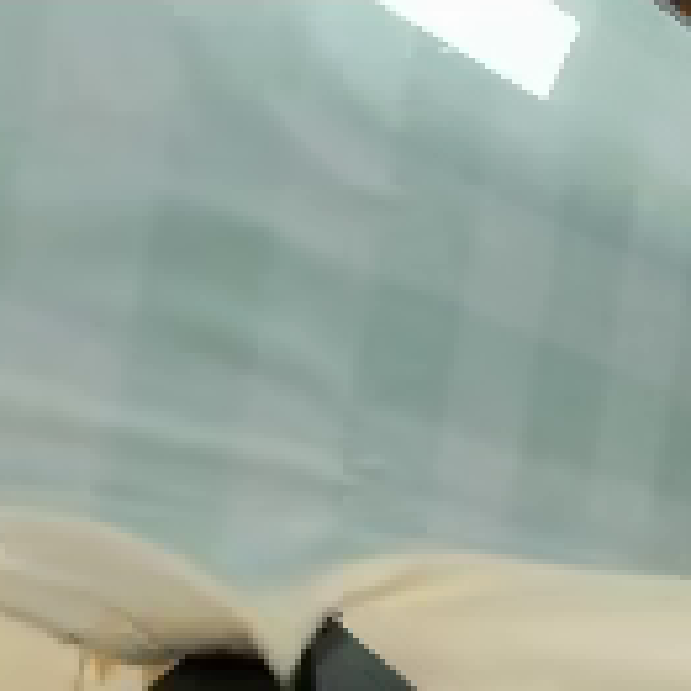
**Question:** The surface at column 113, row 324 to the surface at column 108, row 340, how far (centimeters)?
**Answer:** roughly 0.4 centimeters

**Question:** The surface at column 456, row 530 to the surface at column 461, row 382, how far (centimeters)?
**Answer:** roughly 4.6 centimeters

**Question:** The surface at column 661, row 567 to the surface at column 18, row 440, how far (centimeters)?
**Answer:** roughly 26.2 centimeters

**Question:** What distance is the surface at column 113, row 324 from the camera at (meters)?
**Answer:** About 0.317 meters.

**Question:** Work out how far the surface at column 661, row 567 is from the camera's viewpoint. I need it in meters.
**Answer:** Approximately 0.464 meters.

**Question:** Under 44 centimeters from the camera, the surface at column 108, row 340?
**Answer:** yes

